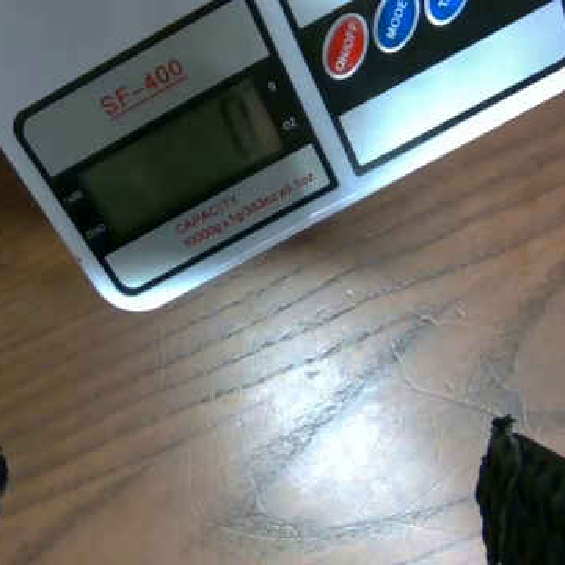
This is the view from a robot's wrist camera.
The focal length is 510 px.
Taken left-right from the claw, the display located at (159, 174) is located 22 mm to the left.
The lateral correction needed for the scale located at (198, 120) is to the left.
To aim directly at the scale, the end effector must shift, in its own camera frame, up.
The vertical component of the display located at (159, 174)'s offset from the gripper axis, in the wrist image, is 38 mm up.
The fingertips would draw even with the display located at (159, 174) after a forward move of 64 mm.
